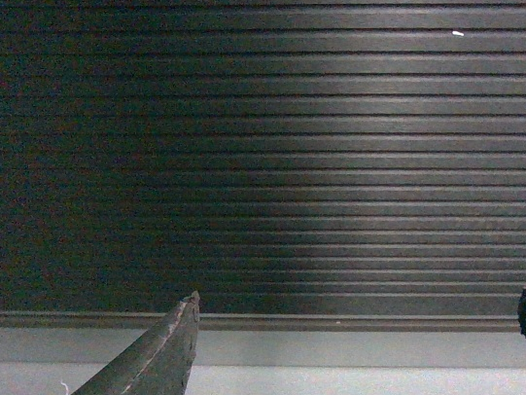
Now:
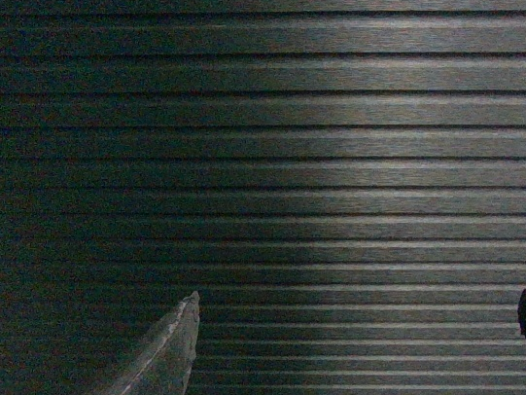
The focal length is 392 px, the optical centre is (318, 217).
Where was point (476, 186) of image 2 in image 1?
[425, 128]
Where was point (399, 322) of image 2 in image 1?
[381, 227]
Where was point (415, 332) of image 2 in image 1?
[392, 234]
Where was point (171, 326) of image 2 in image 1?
on the gripper
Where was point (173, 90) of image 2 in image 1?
[243, 69]
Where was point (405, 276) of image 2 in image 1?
[384, 192]
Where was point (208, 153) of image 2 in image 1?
[261, 108]
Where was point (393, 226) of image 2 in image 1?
[374, 156]
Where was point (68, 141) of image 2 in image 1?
[177, 101]
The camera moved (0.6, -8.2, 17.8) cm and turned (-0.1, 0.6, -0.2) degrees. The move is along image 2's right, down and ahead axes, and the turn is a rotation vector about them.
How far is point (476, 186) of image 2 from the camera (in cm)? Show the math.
Same point in image 1: (425, 128)
Lens distortion: small
With the camera's turn undone = (425, 128) rotated by (0.1, -0.6, 0.2) degrees = (421, 128)
Parallax in y = 128 - 186 = -58 px
Pixels from centre = 128 - 217 = -89 px
Depth = (focal length * move down - pixels from centre * move ahead) / parallax = (392 * (-8.2) - (-89) * 17.8) / (-58) = (-3214.4 - (-1584.2)) / (-58) = -1630.2 / (-58) = 28.1 cm
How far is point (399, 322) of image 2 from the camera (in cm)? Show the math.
Same point in image 1: (381, 227)
Lens distortion: small
With the camera's turn undone = (381, 227) rotated by (0.1, -0.6, 0.2) degrees = (377, 227)
Parallax in y = 227 - 322 = -95 px
Pixels from centre = 227 - 217 = 10 px
Depth = (focal length * move down - pixels from centre * move ahead) / parallax = (392 * (-8.2) - 10 * 17.8) / (-95) = (-3214.4 - 178) / (-95) = -3392.4 / (-95) = 35.7 cm
